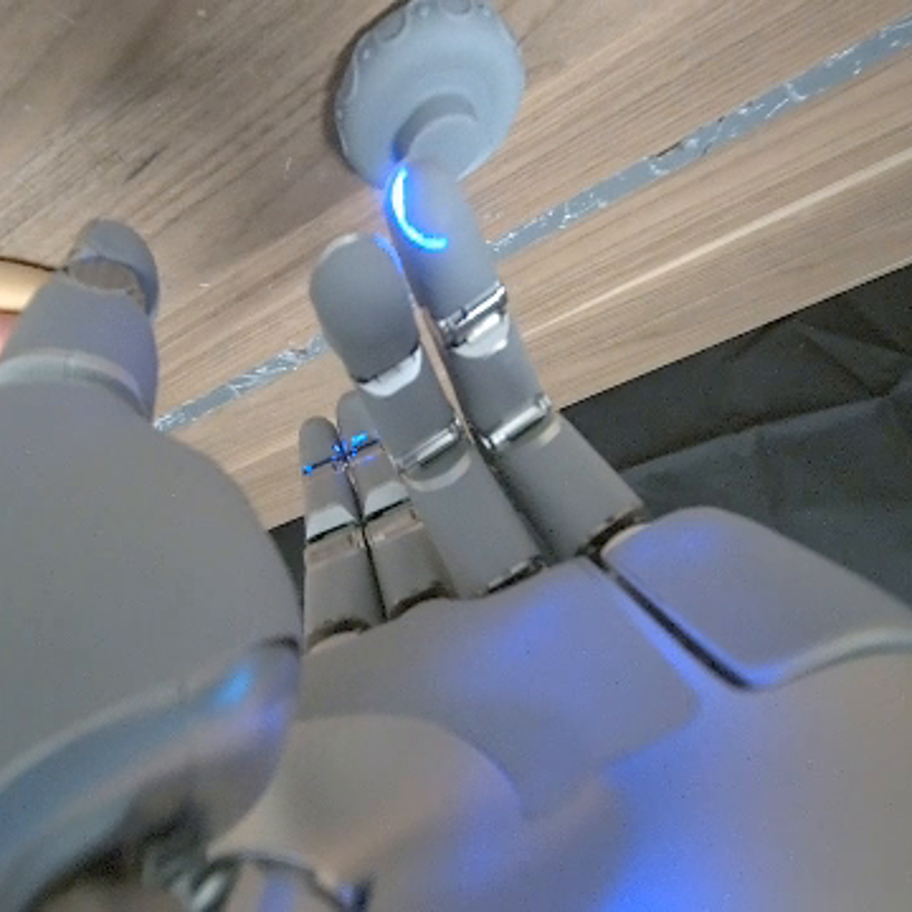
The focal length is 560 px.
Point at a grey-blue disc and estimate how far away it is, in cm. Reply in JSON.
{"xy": [424, 79], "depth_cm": 16.2}
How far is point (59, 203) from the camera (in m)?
0.187
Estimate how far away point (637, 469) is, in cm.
47.6
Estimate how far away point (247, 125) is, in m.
0.180
